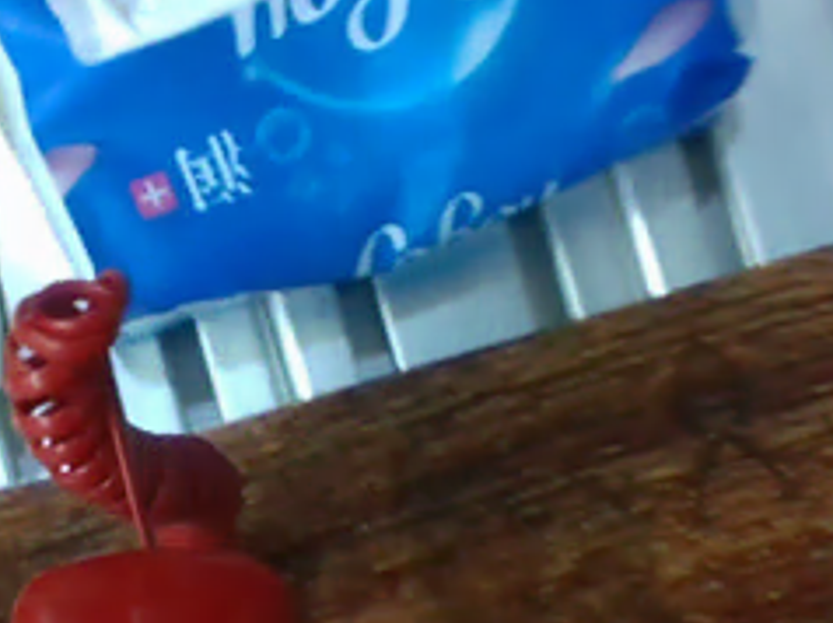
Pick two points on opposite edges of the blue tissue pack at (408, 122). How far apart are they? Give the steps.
True size ≈ 12.9 cm
Endpoints: (29, 122), (694, 122)
Size in pixels = 694 − 29 = 665 px
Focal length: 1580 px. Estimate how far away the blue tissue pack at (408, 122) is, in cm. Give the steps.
Distance = focal length × true size ÷ size in pixels = 1580 × 12.9 ÷ 665 = 30.6 cm
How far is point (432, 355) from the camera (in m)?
0.34
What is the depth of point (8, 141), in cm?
31.4
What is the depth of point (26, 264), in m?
0.35
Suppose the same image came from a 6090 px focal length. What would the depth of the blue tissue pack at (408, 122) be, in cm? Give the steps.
Distance = focal length × true size ÷ size in pixels = 6090 × 12.9 ÷ 665 = 118.1 cm
